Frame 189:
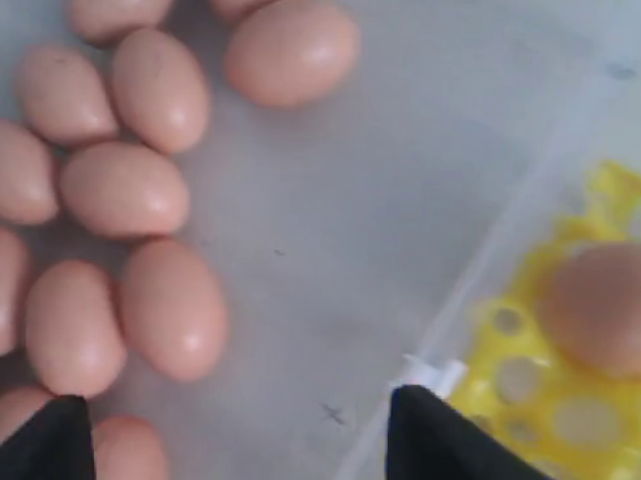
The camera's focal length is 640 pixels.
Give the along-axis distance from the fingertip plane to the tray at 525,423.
about 83mm
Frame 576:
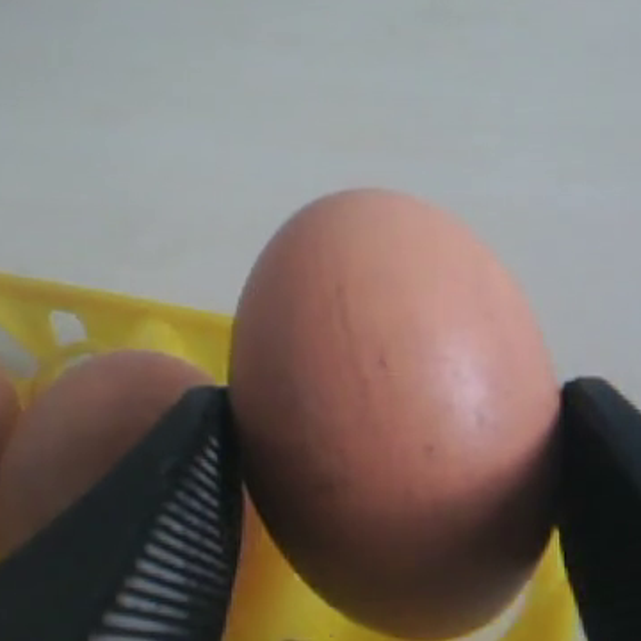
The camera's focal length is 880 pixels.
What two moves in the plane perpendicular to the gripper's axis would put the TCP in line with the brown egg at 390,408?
1mm left and 19mm up
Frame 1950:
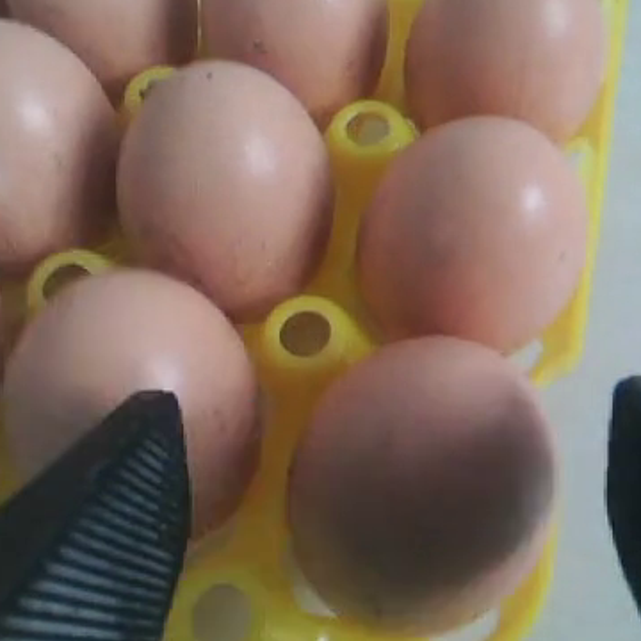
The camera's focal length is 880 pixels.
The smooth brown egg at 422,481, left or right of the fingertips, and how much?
4mm right
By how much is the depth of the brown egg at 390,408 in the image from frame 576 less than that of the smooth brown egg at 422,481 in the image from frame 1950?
28mm
